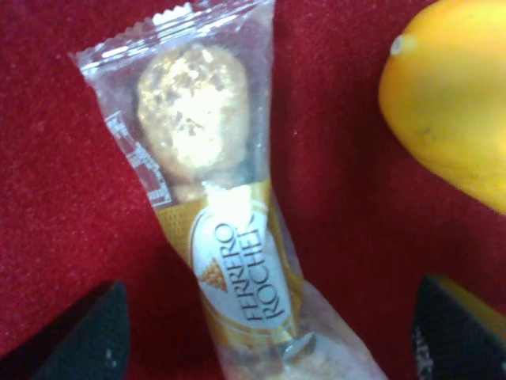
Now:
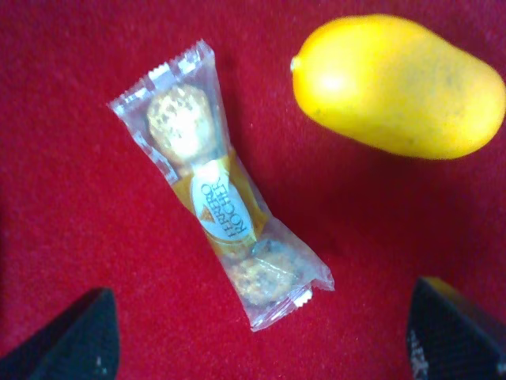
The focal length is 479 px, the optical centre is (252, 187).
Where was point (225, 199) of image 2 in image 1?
[256, 257]
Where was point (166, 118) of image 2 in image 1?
[173, 96]
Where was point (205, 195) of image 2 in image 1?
[221, 242]
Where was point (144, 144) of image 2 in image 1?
[123, 134]
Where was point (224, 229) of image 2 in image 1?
[242, 307]
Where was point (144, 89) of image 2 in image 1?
[140, 42]
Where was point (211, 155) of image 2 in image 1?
[242, 173]
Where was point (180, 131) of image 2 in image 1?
[195, 122]
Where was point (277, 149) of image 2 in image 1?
[327, 177]
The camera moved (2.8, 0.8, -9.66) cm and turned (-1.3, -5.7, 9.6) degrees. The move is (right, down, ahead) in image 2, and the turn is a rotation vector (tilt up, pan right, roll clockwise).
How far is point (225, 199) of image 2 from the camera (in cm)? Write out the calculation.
Same point in image 1: (256, 257)
Lens distortion: small
Without the rotation = (256, 257) rotated by (1.3, 5.7, -9.6) degrees = (314, 241)
Shift in x = 314 - 225 = 89 px
Pixels from centre = 314 - 252 = 62 px
Depth = (focal length * move right - pixels from centre * move ahead) / shift = (479 * 2.8 - 62 * (-9.66)) / 89 = (1341.2 - (-598.92)) / 89 = 1940.12 / 89 = 21.8 cm
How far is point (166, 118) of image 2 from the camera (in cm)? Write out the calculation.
Same point in image 1: (173, 96)
Lens distortion: small
Without the rotation = (173, 96) rotated by (1.3, 5.7, -9.6) degrees = (206, 96)
Shift in x = 206 - 166 = 40 px
Pixels from centre = 206 - 252 = -46 px
Depth = (focal length * move right - pixels from centre * move ahead) / shift = (479 * 2.8 - (-46) * (-9.66)) / 40 = (1341.2 - 444.36) / 40 = 896.84 / 40 = 22.4 cm
